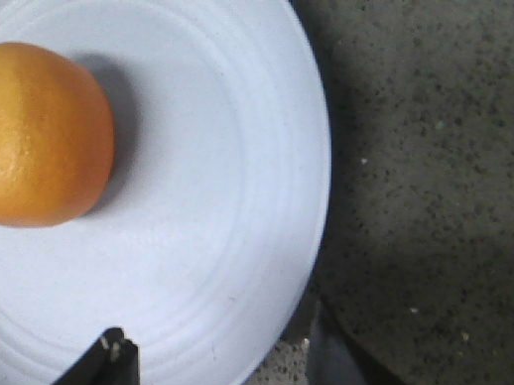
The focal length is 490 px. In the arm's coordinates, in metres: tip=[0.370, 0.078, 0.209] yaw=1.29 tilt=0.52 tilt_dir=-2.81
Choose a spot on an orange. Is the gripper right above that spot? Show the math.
Orange: at (18, 131)
Where the gripper would land: (277, 324)
Error right in the image ≈ -0.083 m
Error up in the image ≈ 0.072 m
Image right, in the arm's axes = (cos(yaw), sin(yaw)) = (cos(1.29), sin(1.29)) = (0.277, 0.961)
Image up, in the arm's axes = (-sin(yaw), cos(yaw)) = (-0.961, 0.277)
Move = error right · image right + error up · image up = -0.083 · (0.277, 0.961) + 0.072 · (-0.961, 0.277) = (-0.092, -0.060) m
Goal = tip + move = (0.370, 0.078) + (-0.092, -0.060) = (0.278, 0.018) m
Distance to move = √((-0.092)² + (-0.060)²) = 0.110 m
Lined up (within 0.02 m)? 0.110 ≥ 0.02, so no
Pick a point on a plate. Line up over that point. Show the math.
Plate: at (192, 255)
Where the gripper would land: (277, 324)
Error right in the image ≈ -0.043 m
Error up in the image ≈ 0.026 m
Image right, in the arm's axes = (cos(yaw), sin(yaw)) = (cos(1.29), sin(1.29)) = (0.277, 0.961)
Image up, in the arm's axes = (-sin(yaw), cos(yaw)) = (-0.961, 0.277)
Move = error right · image right + error up · image up = -0.043 · (0.277, 0.961) + 0.026 · (-0.961, 0.277) = (-0.037, -0.034) m
Goal = tip + move = (0.370, 0.078) + (-0.037, -0.034) = (0.333, 0.044) m
Distance to move = √((-0.037)² + (-0.034)²) = 0.050 m
Lined up before moving (within 0.02 m)? 0.050 ≥ 0.02, so no
